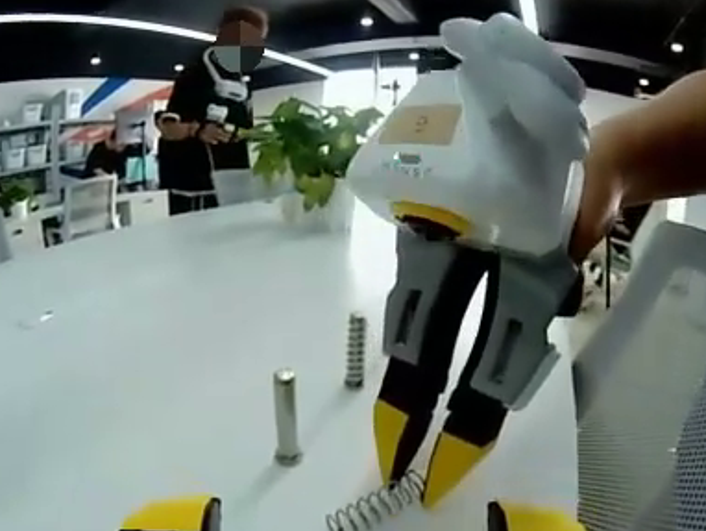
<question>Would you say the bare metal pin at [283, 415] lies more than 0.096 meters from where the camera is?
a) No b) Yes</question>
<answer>b</answer>
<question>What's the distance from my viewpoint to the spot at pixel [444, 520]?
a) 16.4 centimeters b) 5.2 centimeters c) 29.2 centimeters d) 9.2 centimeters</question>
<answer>a</answer>
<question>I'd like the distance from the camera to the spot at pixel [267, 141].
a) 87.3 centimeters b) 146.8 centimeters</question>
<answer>a</answer>
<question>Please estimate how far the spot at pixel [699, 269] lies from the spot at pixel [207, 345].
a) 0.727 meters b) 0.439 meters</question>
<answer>b</answer>
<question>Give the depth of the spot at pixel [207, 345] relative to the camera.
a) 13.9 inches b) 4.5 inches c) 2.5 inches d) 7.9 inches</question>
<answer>a</answer>
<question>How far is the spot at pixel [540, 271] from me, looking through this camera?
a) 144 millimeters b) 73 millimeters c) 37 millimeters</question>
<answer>a</answer>
